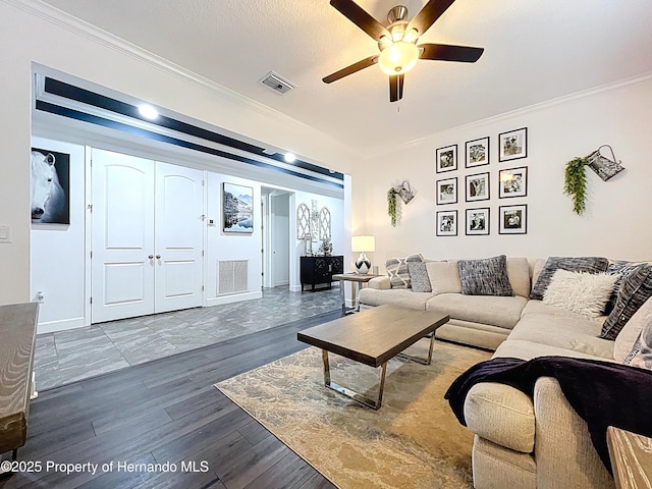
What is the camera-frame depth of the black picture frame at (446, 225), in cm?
415.2
